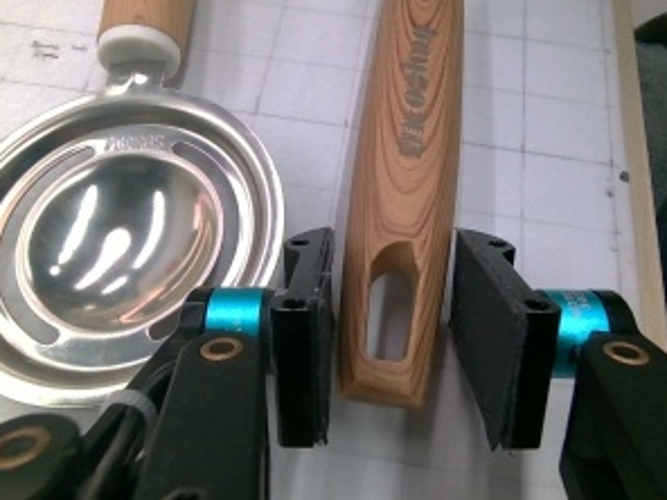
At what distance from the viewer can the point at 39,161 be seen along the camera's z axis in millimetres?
115

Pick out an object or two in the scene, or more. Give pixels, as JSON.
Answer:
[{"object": "wooden-handled mesh strainer", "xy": [408, 190]}]

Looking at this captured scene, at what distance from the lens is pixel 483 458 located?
3.95 inches

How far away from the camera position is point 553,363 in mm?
68

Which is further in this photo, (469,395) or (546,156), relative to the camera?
(546,156)

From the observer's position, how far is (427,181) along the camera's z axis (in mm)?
98

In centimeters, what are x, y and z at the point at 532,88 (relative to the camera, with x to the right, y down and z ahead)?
(5.6, -4.5, 13.5)

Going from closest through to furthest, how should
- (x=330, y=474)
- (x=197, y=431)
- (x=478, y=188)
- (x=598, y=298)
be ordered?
(x=197, y=431) → (x=598, y=298) → (x=330, y=474) → (x=478, y=188)

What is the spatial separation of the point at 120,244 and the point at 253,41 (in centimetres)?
7.2

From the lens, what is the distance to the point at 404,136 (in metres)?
0.101

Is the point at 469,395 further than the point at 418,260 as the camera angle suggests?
Yes

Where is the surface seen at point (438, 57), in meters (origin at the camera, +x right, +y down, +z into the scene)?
(0.024, -0.044, 0.110)

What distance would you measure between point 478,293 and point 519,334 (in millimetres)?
14

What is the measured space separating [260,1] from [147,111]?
56 millimetres

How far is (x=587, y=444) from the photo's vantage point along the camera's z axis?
0.215 ft

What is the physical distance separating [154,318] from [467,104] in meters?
0.097

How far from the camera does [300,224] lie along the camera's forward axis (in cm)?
12.0

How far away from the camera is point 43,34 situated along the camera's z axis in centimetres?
14.2
